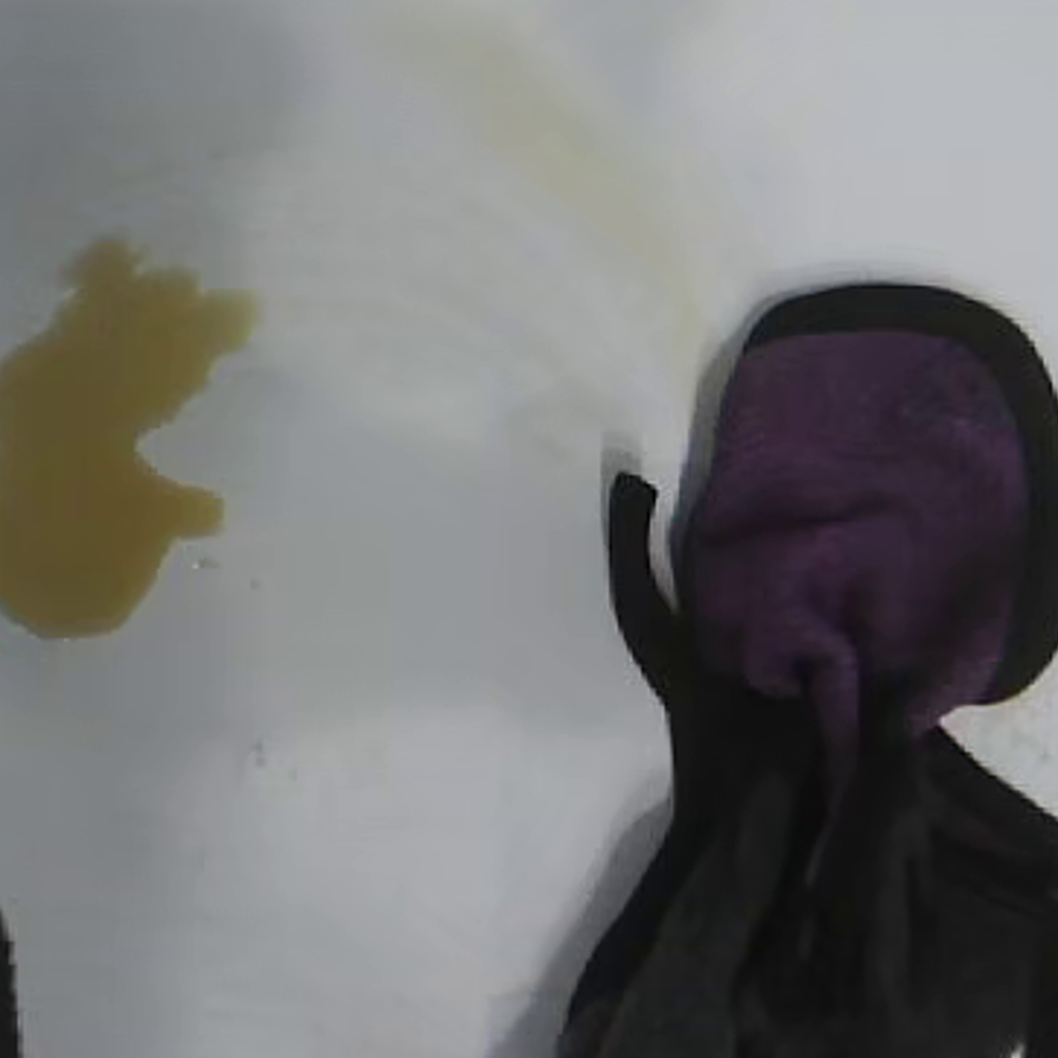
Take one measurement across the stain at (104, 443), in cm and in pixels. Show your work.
Physical span ≈ 7.4 cm
Edges: (58, 636), (146, 268)
Span in pixels = √((146 - 58)² + (636 - 268)²) = 378 px
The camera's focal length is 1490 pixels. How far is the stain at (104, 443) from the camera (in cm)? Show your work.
Depth = focal length × physical span / span in pixels = 1490 × 7.4 / 378 = 29.2 cm
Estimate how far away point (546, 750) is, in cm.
27.4
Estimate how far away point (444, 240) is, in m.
0.278
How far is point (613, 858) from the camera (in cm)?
27.2
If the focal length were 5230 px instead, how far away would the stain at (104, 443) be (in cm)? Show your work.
Depth = focal length × physical span / span in pixels = 5230 × 7.4 / 378 = 102.4 cm
